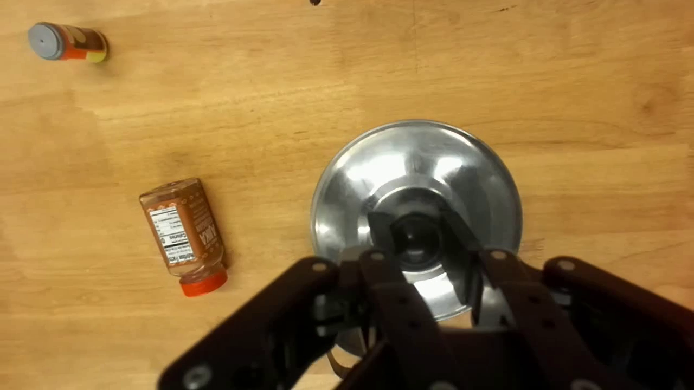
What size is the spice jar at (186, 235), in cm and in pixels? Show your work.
True span ≈ 10.8 cm
Edges: (167, 183), (207, 292)
Apparent span = sqrt((207 - 167)^2 + (292 - 183)^2) = 116 px
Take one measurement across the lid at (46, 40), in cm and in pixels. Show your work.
True span ≈ 2.5 cm
Edges: (35, 52), (57, 30)
Apparent span = sqrt((57 - 35)^2 + (52 - 30)^2) = 31 px
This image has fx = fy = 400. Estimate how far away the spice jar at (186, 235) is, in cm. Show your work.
Depth = focal length * true span / apparent span = 400 * 10.8 / 116 = 37.2 cm
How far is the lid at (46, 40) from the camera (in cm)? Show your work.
Depth = focal length * true span / apparent span = 400 * 2.5 / 31 = 32.3 cm
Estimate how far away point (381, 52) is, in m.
0.335
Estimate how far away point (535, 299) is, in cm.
9.8
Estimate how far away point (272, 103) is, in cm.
35.9
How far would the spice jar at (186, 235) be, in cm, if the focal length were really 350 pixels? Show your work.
Depth = focal length * true span / apparent span = 350 * 10.8 / 116 = 32.6 cm
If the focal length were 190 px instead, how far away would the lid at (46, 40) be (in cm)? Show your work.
Depth = focal length * true span / apparent span = 190 * 2.5 / 31 = 15.3 cm
